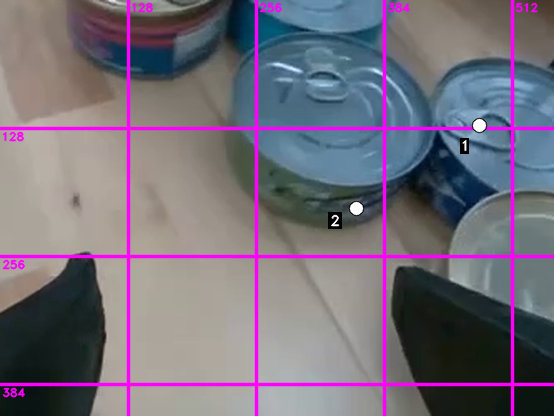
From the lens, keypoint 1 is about 24 cm away.
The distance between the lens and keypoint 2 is 22 cm.
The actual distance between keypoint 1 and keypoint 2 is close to 7 cm.
